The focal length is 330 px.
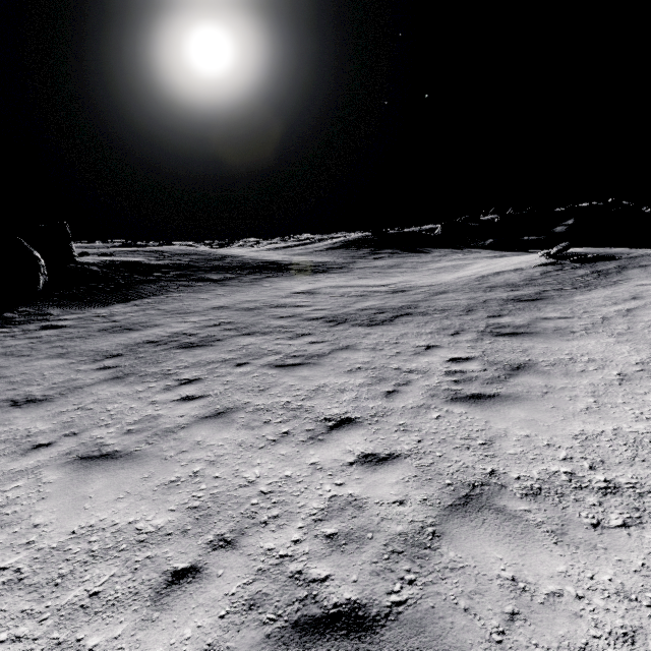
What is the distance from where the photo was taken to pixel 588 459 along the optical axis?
3.69m

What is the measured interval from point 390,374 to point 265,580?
4638 millimetres

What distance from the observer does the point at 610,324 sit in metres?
8.24

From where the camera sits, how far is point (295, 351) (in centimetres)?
901

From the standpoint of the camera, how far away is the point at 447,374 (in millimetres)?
6508

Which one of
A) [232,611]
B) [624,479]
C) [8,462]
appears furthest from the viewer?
[8,462]

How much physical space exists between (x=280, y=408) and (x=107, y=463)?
2.58 m

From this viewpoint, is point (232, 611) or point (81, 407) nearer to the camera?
point (232, 611)

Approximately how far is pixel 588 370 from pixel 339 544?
5.78 metres

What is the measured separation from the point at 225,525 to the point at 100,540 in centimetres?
122

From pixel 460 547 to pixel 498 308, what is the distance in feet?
33.0

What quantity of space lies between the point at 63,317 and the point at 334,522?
1776 cm

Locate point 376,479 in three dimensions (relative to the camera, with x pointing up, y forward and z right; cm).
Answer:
(-175, 370, 58)

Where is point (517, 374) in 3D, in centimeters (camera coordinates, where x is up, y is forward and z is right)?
(-94, 620, 365)

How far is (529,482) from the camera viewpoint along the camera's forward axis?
135 inches

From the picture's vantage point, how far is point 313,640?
2182 millimetres

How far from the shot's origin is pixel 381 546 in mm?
2838

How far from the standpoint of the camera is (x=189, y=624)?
2357 mm

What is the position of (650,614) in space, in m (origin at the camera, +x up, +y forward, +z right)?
(-1.89, 2.12, 2.12)

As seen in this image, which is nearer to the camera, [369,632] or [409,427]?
[369,632]

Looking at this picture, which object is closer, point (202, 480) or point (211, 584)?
point (211, 584)

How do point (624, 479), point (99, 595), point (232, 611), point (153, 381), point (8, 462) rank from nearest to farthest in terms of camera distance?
1. point (232, 611)
2. point (99, 595)
3. point (624, 479)
4. point (8, 462)
5. point (153, 381)

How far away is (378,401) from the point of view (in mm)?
5652
